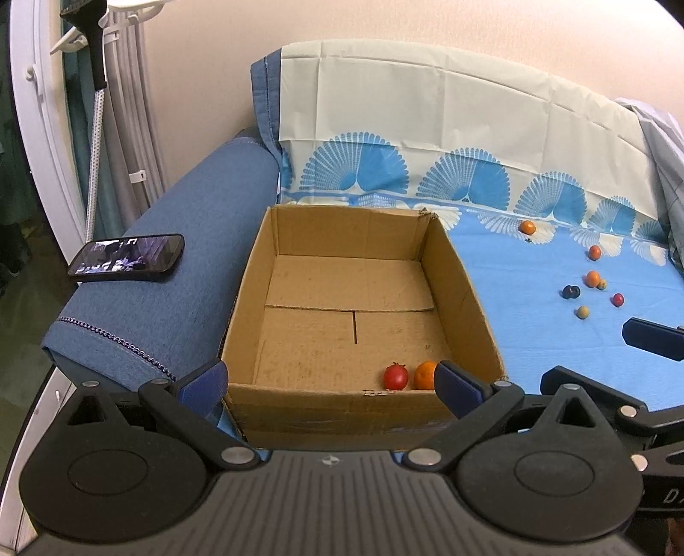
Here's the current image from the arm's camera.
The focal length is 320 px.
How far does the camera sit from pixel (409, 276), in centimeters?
Its depth is about 54.8 cm.
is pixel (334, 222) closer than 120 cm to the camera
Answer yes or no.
Yes.
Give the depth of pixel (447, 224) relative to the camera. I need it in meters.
I'd say 0.726 m.
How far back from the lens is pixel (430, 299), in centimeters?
The depth is 50.4 cm.
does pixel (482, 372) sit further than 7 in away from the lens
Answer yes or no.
Yes.
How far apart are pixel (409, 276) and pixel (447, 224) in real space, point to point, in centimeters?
That's roughly 26.5 cm.
